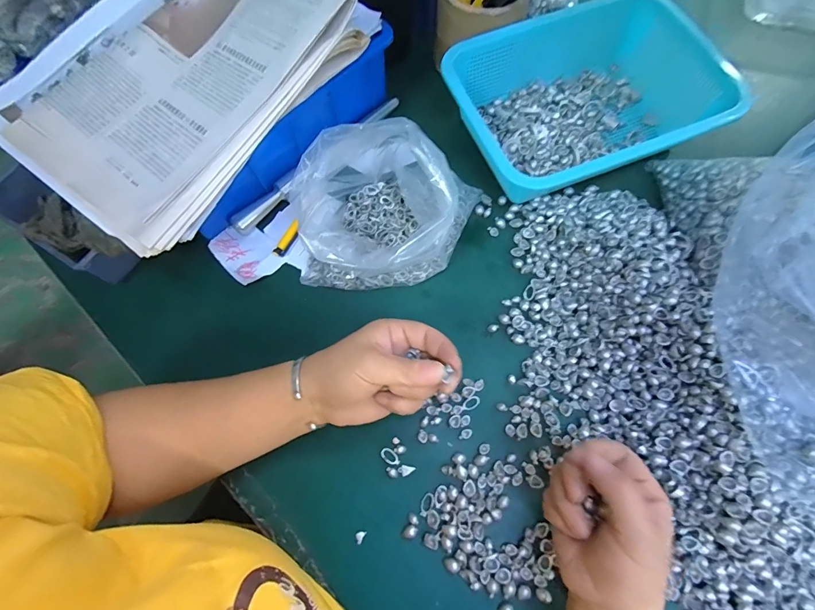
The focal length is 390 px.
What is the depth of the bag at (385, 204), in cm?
37.7
